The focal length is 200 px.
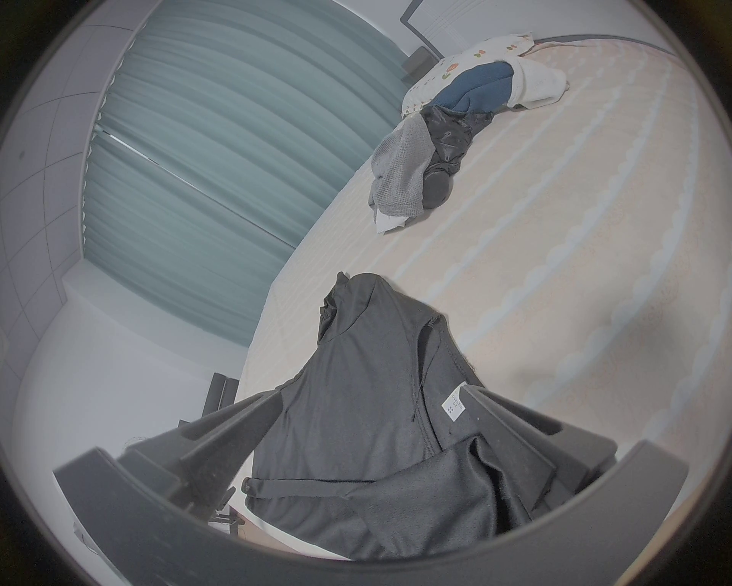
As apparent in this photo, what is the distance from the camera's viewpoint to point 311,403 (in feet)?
1.006

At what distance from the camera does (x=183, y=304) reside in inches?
67.86

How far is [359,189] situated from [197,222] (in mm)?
1488

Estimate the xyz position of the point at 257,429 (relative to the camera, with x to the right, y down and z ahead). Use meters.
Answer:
(-0.045, 0.056, 0.065)

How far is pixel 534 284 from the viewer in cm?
14.1

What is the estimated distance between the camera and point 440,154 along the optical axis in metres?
0.299

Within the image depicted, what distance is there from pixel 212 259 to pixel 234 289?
1.220 ft

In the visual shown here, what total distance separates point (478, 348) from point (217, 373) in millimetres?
2650

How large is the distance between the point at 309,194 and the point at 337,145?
0.412 metres

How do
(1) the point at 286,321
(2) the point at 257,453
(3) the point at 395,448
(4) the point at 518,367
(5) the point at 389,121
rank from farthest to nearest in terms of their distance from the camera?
(5) the point at 389,121 > (1) the point at 286,321 > (2) the point at 257,453 > (3) the point at 395,448 > (4) the point at 518,367

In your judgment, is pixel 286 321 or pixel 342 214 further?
pixel 342 214

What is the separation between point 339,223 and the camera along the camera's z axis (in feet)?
2.375

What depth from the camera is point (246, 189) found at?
1.233 metres

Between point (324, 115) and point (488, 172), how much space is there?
1356 mm

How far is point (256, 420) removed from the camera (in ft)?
0.218

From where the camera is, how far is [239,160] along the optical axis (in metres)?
1.095

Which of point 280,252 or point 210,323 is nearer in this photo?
point 280,252

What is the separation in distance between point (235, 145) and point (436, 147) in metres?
1.487

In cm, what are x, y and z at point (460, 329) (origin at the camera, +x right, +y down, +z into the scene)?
(9.5, 3.5, 18.3)

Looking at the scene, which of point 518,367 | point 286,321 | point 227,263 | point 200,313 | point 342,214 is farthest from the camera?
point 200,313

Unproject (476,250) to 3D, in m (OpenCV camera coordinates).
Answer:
(0.128, -0.049, 0.207)

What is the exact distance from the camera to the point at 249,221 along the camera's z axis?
1.392 metres

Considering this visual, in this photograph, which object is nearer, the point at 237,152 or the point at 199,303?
the point at 237,152
